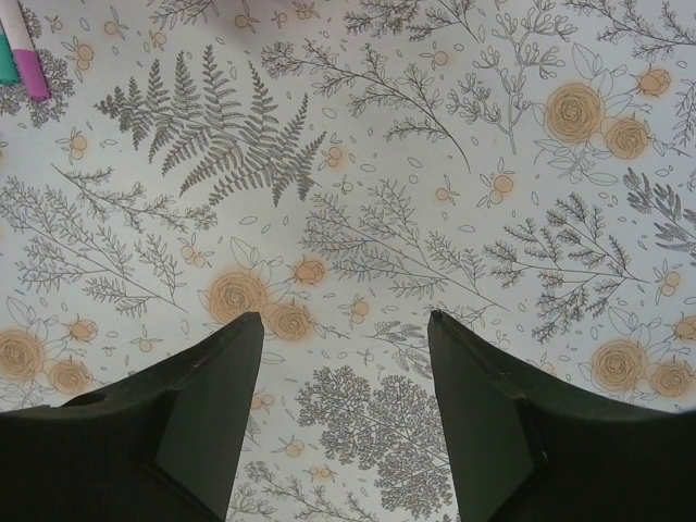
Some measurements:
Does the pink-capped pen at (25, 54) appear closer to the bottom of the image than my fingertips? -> no
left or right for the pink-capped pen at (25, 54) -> left
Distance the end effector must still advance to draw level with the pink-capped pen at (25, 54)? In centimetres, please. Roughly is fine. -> around 20 cm
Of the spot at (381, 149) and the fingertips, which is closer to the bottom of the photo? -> the fingertips
